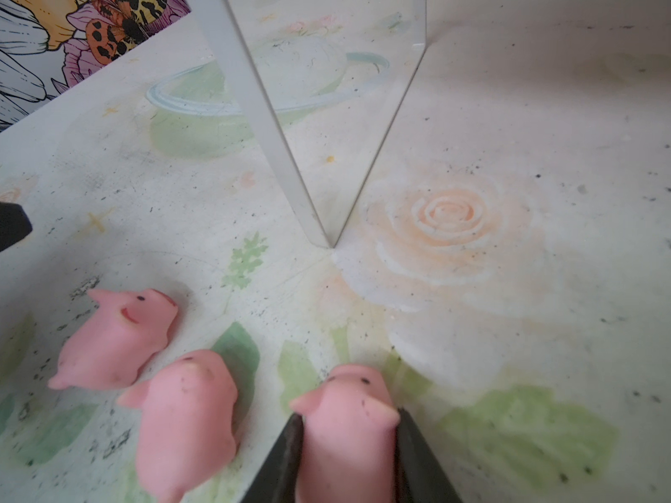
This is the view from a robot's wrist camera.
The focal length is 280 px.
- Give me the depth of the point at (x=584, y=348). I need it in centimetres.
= 9.6
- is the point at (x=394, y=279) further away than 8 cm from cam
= yep
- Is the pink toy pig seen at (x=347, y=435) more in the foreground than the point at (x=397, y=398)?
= yep
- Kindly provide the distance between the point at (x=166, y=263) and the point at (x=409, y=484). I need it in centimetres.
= 16.9
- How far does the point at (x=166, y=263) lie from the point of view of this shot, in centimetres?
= 17.5
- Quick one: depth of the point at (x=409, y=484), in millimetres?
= 64
